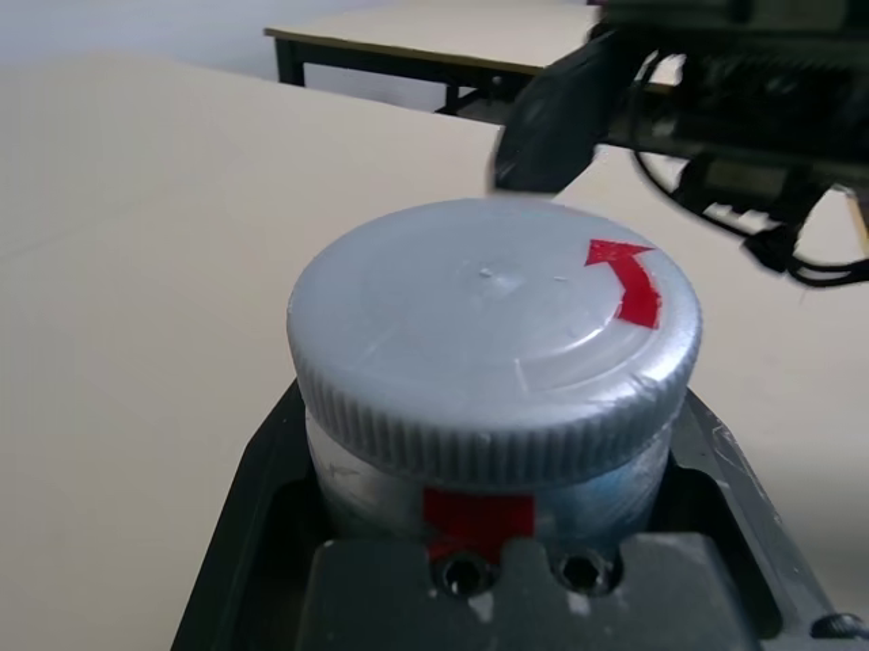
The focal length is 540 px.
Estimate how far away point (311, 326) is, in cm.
7.0
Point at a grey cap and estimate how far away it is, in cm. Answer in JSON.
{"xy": [486, 345], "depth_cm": 6.5}
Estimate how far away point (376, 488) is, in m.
0.069
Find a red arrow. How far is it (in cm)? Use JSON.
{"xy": [641, 299], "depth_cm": 7.2}
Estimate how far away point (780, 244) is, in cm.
18.5
